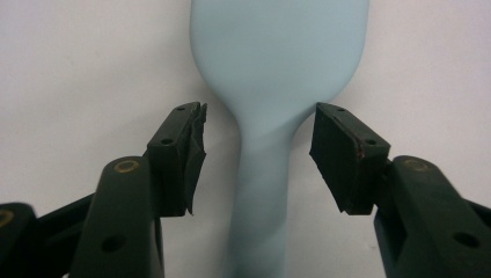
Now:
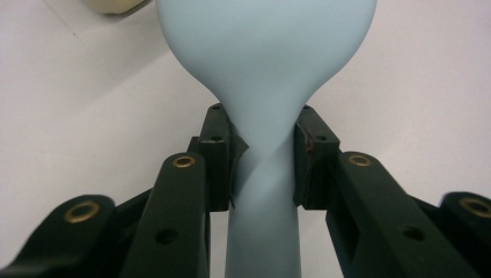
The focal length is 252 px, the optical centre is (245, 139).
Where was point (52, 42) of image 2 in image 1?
out of view
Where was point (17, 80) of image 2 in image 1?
out of view
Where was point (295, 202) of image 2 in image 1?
on the gripper
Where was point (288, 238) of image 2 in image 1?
moved
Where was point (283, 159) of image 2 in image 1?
moved
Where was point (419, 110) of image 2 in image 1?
out of view
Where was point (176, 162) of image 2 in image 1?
on the gripper
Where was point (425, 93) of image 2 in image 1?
out of view
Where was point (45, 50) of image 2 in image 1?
out of view
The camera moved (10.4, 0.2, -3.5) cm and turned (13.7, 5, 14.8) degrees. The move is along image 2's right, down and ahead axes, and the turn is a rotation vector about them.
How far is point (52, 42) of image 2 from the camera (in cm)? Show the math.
In image 1: out of view, so can't triangulate
Estimated depth ~ 19.4 cm
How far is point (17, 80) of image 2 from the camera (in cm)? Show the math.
In image 1: out of view, so can't triangulate
Estimated depth ~ 18.4 cm
